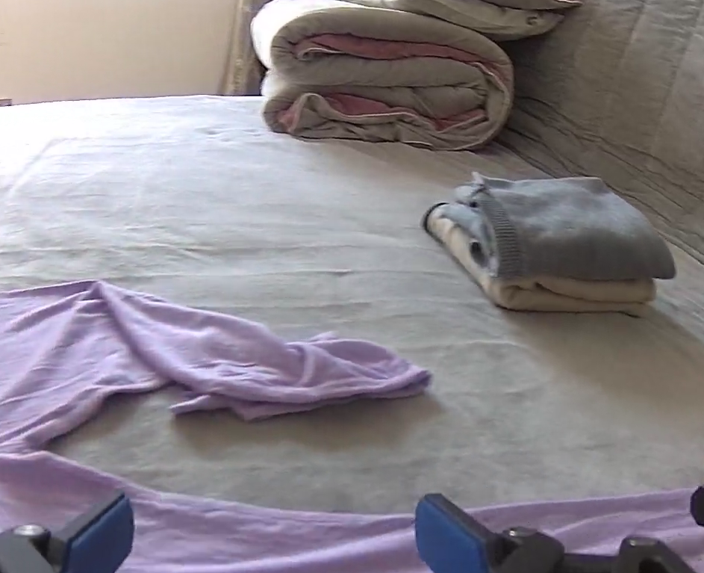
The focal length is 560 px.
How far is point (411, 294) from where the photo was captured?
476 mm

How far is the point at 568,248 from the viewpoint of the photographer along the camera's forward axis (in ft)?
1.498

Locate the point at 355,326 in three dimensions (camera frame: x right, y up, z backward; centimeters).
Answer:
(0.3, -3.0, -41.8)

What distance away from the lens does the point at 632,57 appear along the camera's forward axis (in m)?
0.888

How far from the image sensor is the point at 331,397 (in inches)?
12.74

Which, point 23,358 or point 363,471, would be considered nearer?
point 363,471

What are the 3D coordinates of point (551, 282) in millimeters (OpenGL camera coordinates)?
(178, 8, -479)

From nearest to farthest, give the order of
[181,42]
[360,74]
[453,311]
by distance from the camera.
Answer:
1. [453,311]
2. [360,74]
3. [181,42]

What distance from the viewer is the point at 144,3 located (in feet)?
6.952

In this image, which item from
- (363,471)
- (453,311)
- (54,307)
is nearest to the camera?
(363,471)

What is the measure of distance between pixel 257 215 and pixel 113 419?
354 millimetres

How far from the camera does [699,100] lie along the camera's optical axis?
74.4 centimetres

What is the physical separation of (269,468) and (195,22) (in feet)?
7.935

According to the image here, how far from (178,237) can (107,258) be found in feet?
0.262

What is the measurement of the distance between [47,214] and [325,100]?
0.625 metres

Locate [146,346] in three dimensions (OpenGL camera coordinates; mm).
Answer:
(-129, -36, -335)

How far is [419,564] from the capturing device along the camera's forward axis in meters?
0.226

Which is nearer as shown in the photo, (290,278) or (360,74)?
(290,278)

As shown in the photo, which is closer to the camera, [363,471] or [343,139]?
[363,471]

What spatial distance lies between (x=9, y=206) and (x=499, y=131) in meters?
0.973

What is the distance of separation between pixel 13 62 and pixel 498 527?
2592 mm

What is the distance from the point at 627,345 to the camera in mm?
465

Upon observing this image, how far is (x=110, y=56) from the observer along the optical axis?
7.096 ft
